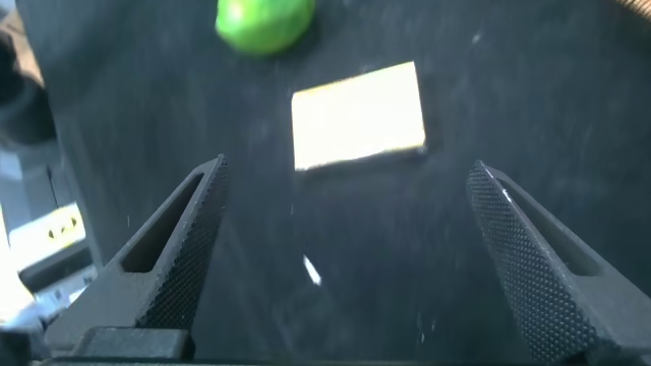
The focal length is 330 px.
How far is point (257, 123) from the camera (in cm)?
29.5
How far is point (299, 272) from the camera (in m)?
0.249
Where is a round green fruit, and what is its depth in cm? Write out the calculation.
Location: (260, 25)
Edge pixels: (216, 27), (307, 27)
Size in the image = 307 - 216 = 91 px
Actual size ~ 7.8 cm
Distance = focal length * actual size / size in the image = 330 * 7.8 / 91 = 28.3 cm
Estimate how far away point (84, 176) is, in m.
0.371
